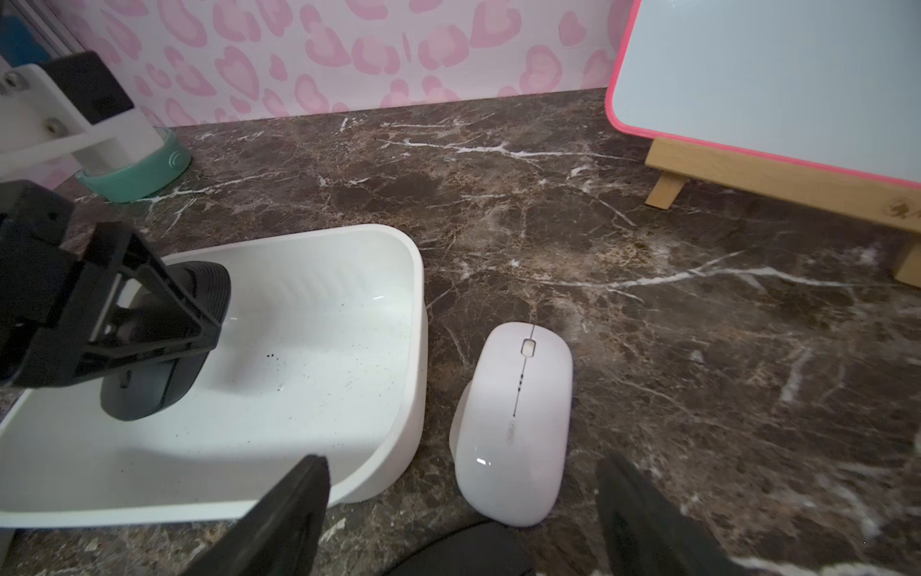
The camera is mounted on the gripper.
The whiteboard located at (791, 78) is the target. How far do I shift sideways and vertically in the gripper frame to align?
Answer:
Move 211 millimeters to the right and 108 millimeters up.
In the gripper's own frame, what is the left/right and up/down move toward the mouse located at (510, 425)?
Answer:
The in-plane displacement from the gripper axis to the mouse located at (510, 425) amounts to 27 millimeters to the right and 49 millimeters down.
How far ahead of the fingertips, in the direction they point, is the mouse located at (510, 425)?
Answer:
That'd be 61 millimeters.
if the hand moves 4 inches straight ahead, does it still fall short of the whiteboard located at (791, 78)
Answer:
yes
